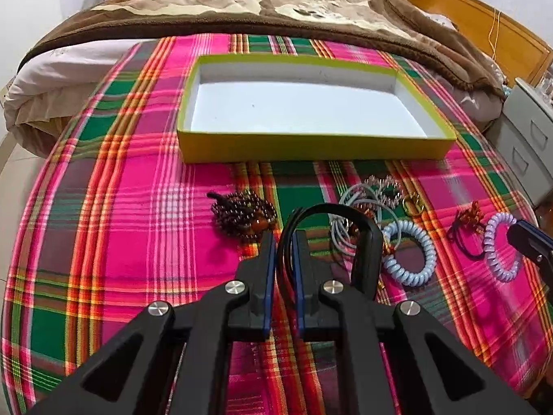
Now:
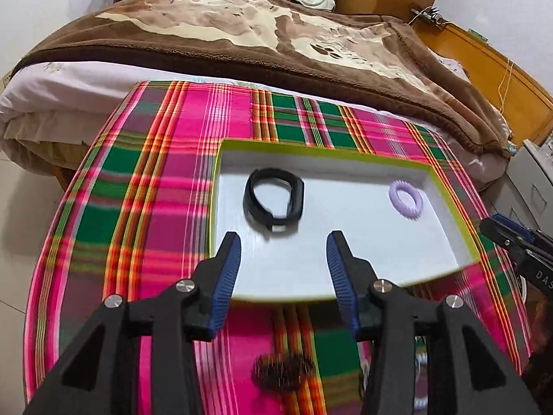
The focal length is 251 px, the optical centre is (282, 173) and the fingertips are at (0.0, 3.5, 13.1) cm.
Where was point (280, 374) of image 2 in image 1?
[237, 212]
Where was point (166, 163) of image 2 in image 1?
[155, 85]
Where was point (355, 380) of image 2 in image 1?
[324, 234]
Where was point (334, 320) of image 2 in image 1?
[296, 180]
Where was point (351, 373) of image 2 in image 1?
[318, 227]
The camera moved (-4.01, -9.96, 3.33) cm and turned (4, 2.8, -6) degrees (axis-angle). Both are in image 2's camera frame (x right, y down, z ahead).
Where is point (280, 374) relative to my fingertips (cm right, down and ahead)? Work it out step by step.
Same point in image 1: (237, 212)
Lens distortion: too large to triangulate
Estimated depth ~ 12.6 cm
Right of the camera ~ -0.1 cm
Down from the camera ~ 13.2 cm
From the fingertips = (right, down, depth) - fingertips = (-0.1, 13.2, 12.6) - (0.0, 3.5, 13.1) = (-0.1, 9.7, -0.5) cm
If I closed now, would that point be between the fingertips? no
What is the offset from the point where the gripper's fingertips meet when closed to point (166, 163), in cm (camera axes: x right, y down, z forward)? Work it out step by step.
Same point in image 1: (155, 85)
Lens distortion: too large to triangulate
Estimated depth ~ 23.8 cm
Right of the camera ~ -11.9 cm
Down from the camera ~ -1.0 cm
From the fingertips = (right, down, depth) - fingertips = (-11.9, -1.0, 23.8) - (0.0, 3.5, 13.1) = (-11.9, -4.5, 10.7) cm
If I closed now, would that point be between the fingertips? no
